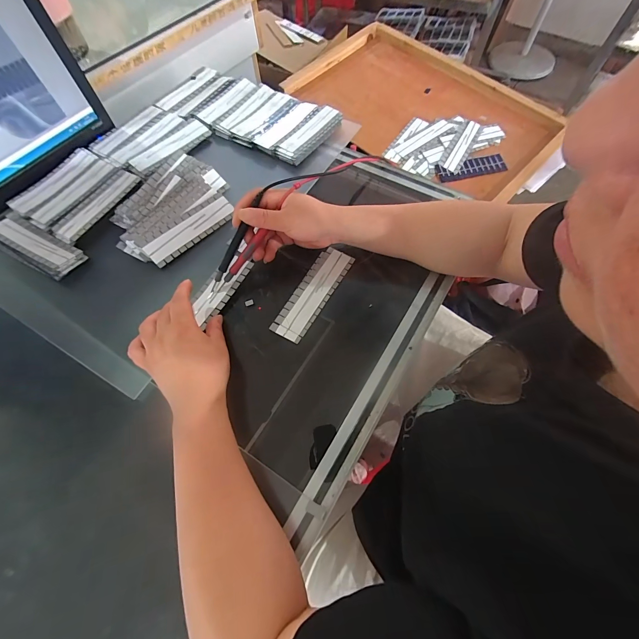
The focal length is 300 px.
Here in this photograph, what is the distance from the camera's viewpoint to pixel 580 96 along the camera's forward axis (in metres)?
1.595

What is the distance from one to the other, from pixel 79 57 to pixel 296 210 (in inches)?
20.38

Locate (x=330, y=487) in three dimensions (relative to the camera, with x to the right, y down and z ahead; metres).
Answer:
(0.010, 0.160, 0.290)

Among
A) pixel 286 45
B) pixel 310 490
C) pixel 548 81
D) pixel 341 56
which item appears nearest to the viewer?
pixel 310 490

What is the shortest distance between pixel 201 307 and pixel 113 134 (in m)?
0.362

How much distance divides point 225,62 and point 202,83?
0.294 m

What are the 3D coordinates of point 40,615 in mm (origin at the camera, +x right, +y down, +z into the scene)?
(-225, 240, 246)

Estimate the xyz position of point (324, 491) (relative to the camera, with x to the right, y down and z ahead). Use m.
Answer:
(0.004, 0.162, 0.288)

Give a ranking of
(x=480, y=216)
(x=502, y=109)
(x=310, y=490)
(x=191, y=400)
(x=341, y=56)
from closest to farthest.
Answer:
(x=191, y=400) < (x=310, y=490) < (x=480, y=216) < (x=502, y=109) < (x=341, y=56)

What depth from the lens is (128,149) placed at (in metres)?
0.468

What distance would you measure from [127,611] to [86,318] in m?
0.288

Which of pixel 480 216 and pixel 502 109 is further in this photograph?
pixel 502 109

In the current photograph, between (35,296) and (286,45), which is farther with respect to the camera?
(286,45)

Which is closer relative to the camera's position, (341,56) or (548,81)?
(341,56)

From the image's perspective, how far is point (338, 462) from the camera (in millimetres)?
300

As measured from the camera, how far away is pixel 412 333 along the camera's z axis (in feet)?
1.161

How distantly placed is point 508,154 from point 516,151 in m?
0.017

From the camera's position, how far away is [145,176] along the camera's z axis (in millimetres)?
450

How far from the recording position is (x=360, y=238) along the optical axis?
13.95 inches

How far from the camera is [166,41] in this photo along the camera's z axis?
1.787ft

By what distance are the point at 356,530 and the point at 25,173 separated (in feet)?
2.214

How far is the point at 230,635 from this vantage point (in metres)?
0.184

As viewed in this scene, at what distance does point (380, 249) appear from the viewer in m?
0.366
